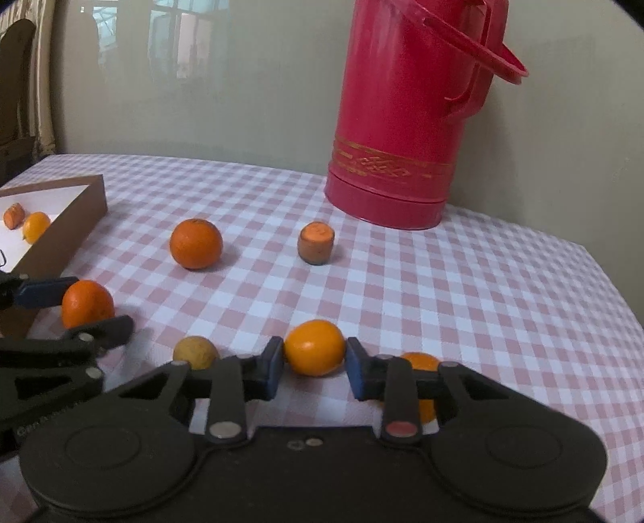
- more distant: the small yellow-orange fruit seen at 315,347 or point 337,456: the small yellow-orange fruit seen at 315,347
- point 200,114 distance from viewpoint: 43 centimeters
- point 76,132 to the small yellow-orange fruit seen at 315,347 straight line: 76 centimeters
- point 223,182 distance to camera: 37 centimeters
- sensor-to-point 92,212 distance: 25 centimeters
- point 129,248 vs point 360,416 nearer camera: point 360,416
